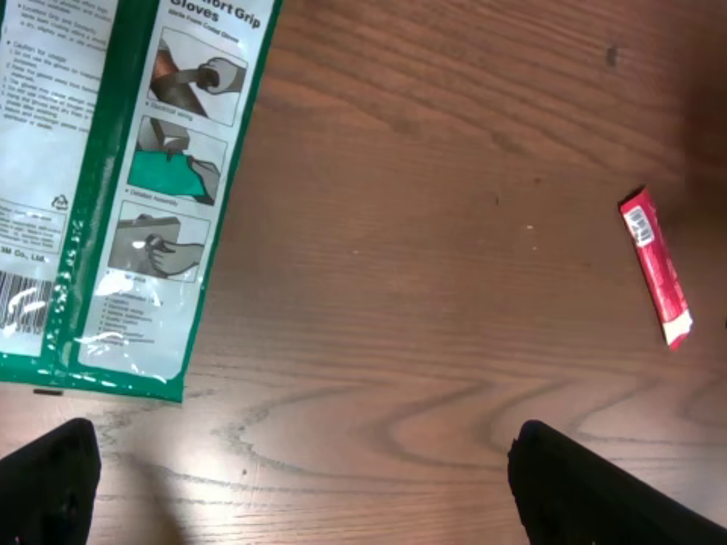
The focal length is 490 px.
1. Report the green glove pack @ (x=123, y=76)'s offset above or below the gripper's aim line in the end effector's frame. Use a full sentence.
Measured in the wrist cam image, the green glove pack's vertical distance from the end effector's aim line is 5.2 cm up.
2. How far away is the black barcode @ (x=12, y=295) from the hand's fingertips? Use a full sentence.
The distance separating the black barcode @ (x=12, y=295) from the fingertips is 23.1 cm.
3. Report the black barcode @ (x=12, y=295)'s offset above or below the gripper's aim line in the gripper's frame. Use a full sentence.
The TCP, moving up or down in the gripper's own frame to center on the black barcode @ (x=12, y=295), needs to go 5.5 cm down.
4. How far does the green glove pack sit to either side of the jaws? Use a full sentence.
The left-right offset of the green glove pack with respect to the end effector is 9.4 cm to the left.
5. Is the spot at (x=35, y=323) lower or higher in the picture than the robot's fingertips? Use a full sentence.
The spot at (x=35, y=323) is higher in the picture.
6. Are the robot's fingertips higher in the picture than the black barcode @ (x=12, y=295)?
No.
